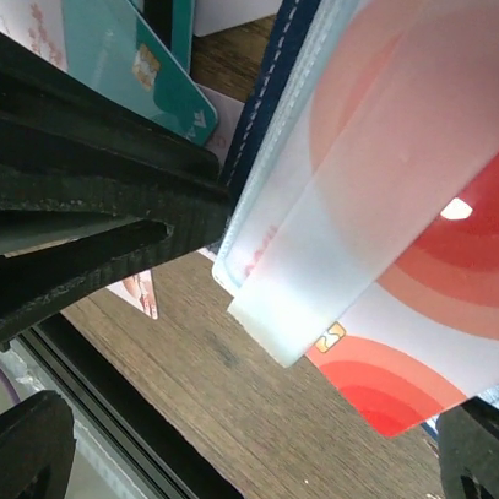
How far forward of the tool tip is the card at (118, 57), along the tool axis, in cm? The card at (118, 57): 7 cm.
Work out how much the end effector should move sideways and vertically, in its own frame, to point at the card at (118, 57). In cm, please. Shift 4 cm to the left and 6 cm up.
